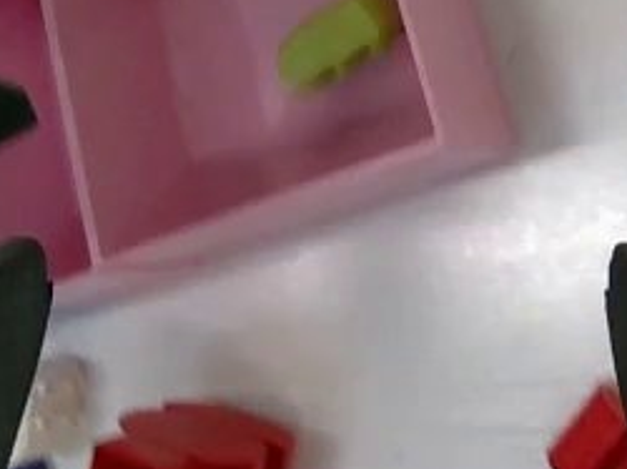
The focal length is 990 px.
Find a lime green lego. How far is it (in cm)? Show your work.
Position in the image: (352, 31)
Edges: (323, 11), (354, 65)
Size in the image = √((354 − 323)² + (65 − 11)²) = 62 px
Physical size ≈ 2.4 cm
Depth = focal length × physical size ÷ size in the image = 990 × 2.4 ÷ 62 = 38.3 cm
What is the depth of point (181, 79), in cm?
43.9
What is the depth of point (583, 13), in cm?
35.7
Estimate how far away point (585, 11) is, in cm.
35.6
